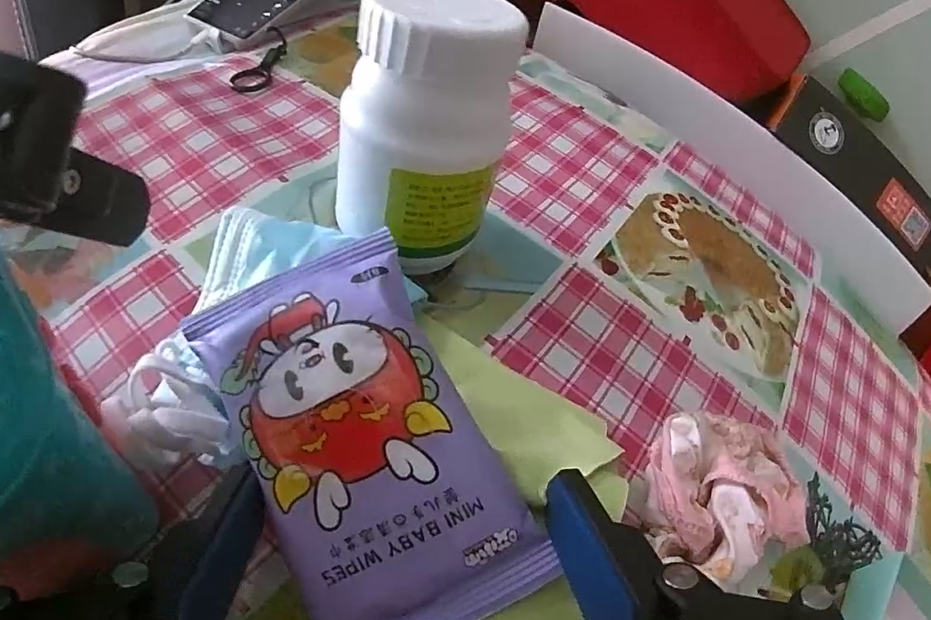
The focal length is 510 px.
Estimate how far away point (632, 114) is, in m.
0.296
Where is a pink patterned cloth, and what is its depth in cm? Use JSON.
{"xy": [725, 493], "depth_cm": 13.1}
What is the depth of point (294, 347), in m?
0.121
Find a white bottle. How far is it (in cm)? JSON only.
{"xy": [424, 104], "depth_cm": 13.5}
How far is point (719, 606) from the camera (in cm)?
6.3
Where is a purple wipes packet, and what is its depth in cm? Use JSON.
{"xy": [406, 534], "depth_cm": 10.7}
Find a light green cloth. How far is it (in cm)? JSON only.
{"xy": [543, 434], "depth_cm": 14.1}
